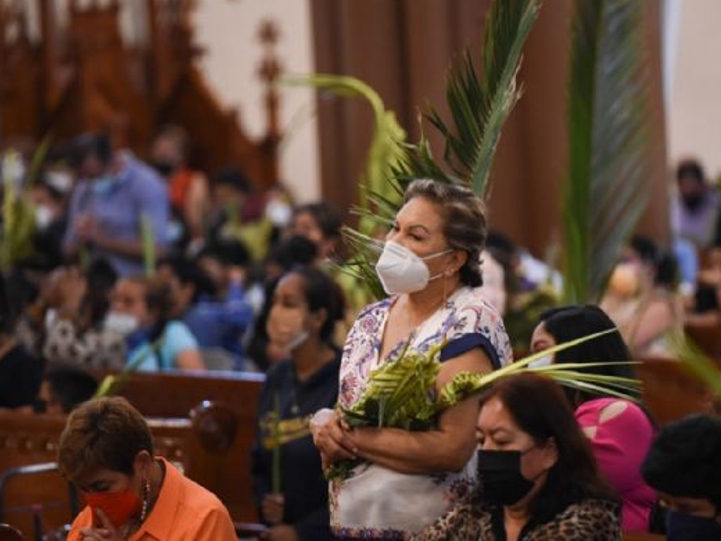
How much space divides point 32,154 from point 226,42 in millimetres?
2619

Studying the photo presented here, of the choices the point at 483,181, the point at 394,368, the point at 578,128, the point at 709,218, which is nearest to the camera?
the point at 394,368

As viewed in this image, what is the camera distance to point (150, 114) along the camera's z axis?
29.0 meters

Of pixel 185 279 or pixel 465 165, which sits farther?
pixel 185 279

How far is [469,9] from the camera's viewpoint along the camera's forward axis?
17001 mm

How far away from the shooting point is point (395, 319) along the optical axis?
26.3 feet

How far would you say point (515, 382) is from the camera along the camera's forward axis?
6901 mm

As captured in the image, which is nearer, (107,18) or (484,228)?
(484,228)

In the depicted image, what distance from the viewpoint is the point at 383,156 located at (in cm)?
1220

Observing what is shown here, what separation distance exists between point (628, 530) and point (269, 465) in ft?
8.13

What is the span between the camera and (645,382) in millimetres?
11897

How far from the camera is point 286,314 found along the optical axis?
10.2m

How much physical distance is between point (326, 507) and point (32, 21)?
2044 cm

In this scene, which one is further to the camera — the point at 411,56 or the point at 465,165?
the point at 411,56

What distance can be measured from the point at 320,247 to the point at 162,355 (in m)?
0.86

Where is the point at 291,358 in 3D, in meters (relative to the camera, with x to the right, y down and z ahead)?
(-0.22, 0.29, 10.22)

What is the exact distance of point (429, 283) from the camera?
7.81 meters

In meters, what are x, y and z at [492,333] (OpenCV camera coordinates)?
(0.33, 0.16, 7.75)

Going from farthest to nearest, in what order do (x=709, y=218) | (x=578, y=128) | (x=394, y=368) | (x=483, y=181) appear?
(x=709, y=218)
(x=578, y=128)
(x=483, y=181)
(x=394, y=368)

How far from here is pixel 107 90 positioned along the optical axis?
29050mm

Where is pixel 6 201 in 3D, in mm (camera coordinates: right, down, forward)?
(-2148, -416, 19077)

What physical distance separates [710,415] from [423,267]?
1.07 meters

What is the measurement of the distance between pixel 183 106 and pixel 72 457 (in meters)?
21.7
